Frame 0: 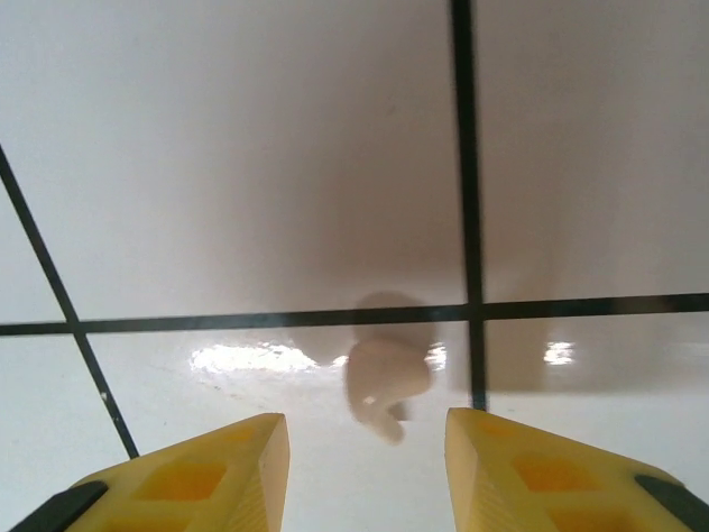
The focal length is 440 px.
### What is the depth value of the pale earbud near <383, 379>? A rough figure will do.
Depth: 103 mm.

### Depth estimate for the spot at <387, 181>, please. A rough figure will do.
The spot at <387, 181> sits about 84 mm away.

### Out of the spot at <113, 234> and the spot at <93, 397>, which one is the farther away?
The spot at <93, 397>, by depth.

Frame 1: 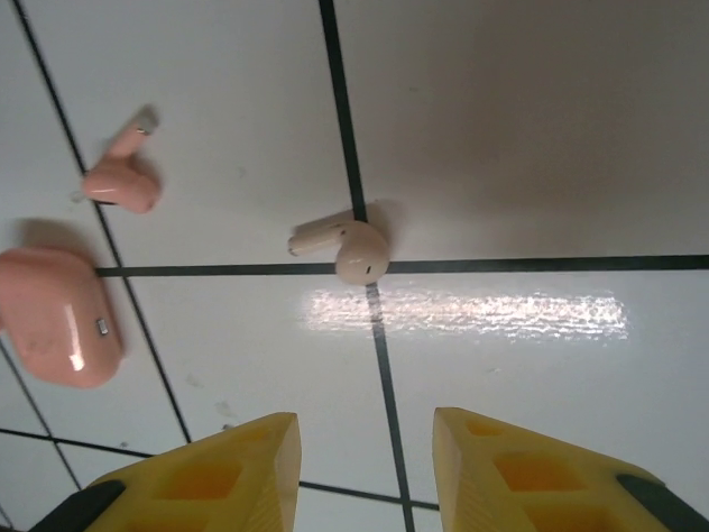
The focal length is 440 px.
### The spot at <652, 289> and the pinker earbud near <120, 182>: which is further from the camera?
the pinker earbud near <120, 182>

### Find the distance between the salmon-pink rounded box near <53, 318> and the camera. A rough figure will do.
It's roughly 164 mm from the lens.

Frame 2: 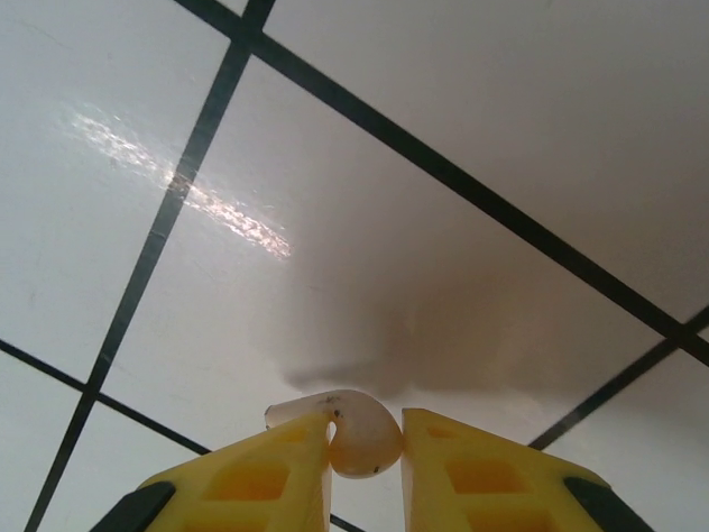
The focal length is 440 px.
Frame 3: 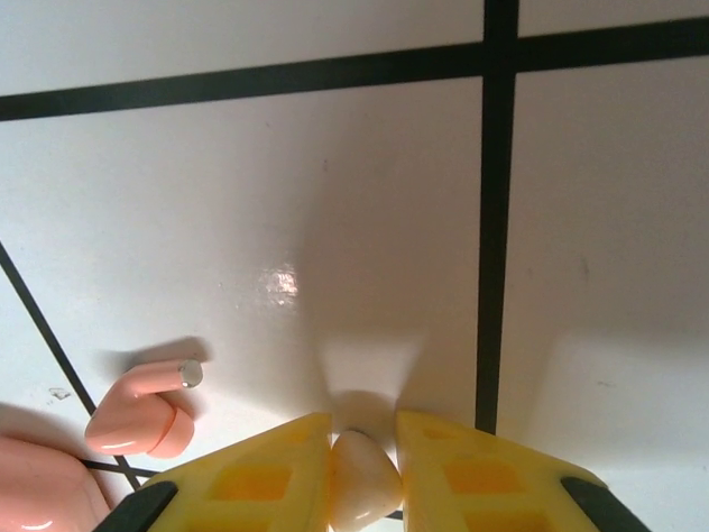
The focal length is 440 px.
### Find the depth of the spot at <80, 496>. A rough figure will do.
Its depth is about 123 mm.

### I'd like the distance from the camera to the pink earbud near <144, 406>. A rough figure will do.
I'd estimate 97 mm.

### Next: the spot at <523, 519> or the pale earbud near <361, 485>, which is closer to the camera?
The spot at <523, 519> is closest.

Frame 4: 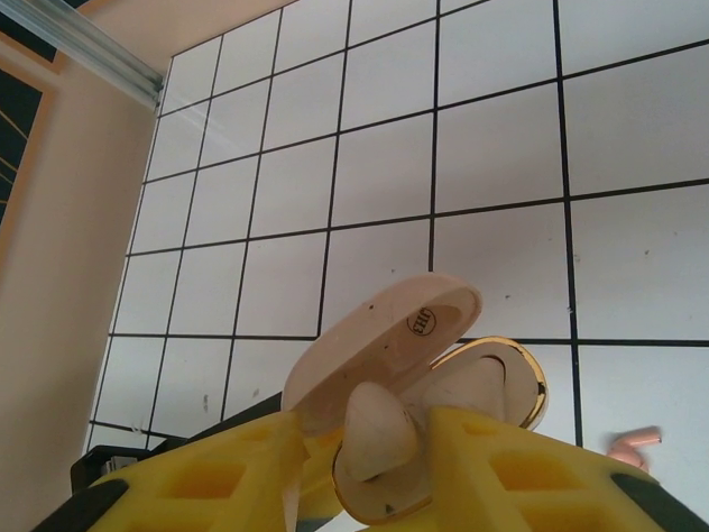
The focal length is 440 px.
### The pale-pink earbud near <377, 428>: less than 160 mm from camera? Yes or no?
Yes.

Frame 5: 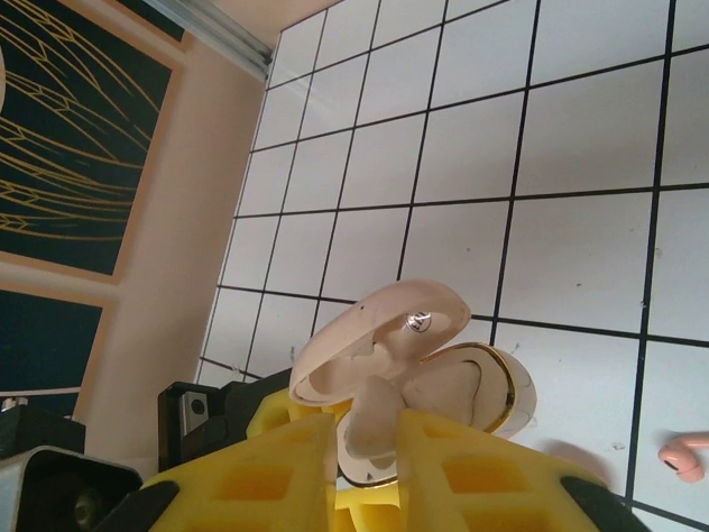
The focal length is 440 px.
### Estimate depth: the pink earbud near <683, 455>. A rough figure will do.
247 mm from the camera.

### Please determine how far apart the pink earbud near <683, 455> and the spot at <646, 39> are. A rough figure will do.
Close to 285 mm.

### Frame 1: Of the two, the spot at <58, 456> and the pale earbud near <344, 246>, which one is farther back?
It's the spot at <58, 456>.

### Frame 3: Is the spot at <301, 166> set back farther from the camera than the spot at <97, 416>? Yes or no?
No.

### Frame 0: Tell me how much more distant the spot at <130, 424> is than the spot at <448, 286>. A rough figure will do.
34 mm, approximately.

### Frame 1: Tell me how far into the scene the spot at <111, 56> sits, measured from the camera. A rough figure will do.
132 mm, roughly.

